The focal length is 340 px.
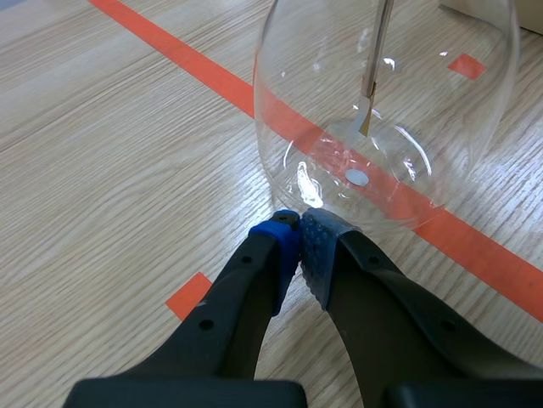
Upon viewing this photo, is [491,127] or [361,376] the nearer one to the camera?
[361,376]

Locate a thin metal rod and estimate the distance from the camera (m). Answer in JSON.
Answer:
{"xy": [379, 43], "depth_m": 0.117}

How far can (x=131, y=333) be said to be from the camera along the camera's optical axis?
0.14 meters

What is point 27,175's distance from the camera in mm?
198

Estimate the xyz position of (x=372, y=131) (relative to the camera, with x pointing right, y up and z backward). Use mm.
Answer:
(55, 44, -186)

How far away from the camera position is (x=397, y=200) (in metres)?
0.16

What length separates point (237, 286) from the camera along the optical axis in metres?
0.08

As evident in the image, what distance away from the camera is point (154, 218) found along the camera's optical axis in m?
0.17

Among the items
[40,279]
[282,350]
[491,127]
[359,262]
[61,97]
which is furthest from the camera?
[61,97]

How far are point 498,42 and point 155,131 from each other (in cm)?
23.3

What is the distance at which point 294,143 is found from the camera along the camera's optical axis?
187 millimetres

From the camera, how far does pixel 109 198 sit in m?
0.18

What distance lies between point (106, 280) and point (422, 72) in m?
0.22

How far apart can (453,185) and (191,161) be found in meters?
0.14

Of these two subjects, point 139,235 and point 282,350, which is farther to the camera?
point 139,235

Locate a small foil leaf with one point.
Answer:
(366, 115)

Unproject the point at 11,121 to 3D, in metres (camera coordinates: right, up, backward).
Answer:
(-0.183, 0.062, -0.229)

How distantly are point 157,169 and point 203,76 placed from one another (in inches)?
3.33

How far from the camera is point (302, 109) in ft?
0.66
